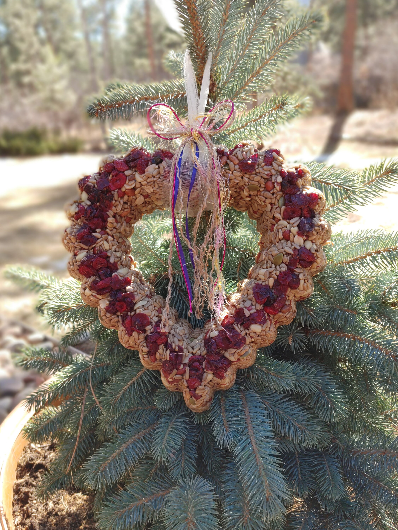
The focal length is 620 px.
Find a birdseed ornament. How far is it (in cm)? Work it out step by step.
Position in the image: (252, 296)
Edge pixels: (172, 388), (223, 102)
Span in pixels = √((223 - 172)² + (388 - 102)²) = 291 px
True span ≈ 23.5 cm
Depth = focal length · true span / span in pixels = 620 · 23.5 / 291 = 50.1 cm
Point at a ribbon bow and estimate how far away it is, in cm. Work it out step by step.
Position in the image: (197, 182)
Edge pixels: (187, 50), (199, 315)
Span in pixels = √((199 - 187)² + (315 - 50)²) = 265 px
True span ≈ 21.5 cm
Depth = focal length · true span / span in pixels = 620 · 21.5 / 265 = 50.3 cm
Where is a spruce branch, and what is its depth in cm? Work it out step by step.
Position in the image: (138, 98)
Edge pixels: (87, 109), (184, 91)
Span in pixels = √((184 - 87)² + (109 - 91)²) = 99 px
True span ≈ 8.9 cm
Depth = focal length · true span / span in pixels = 620 · 8.9 / 99 = 55.7 cm
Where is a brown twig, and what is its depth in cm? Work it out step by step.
Position in the image: (78, 432)
Edge pixels: (67, 473), (86, 388)
Span in pixels = √((86 - 67)² + (473 - 388)²) = 87 px
True span ≈ 7.6 cm
Depth = focal length · true span / span in pixels = 620 · 7.6 / 87 = 54.2 cm
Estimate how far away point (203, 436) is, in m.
0.516
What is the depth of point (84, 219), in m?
0.510
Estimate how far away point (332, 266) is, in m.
0.536
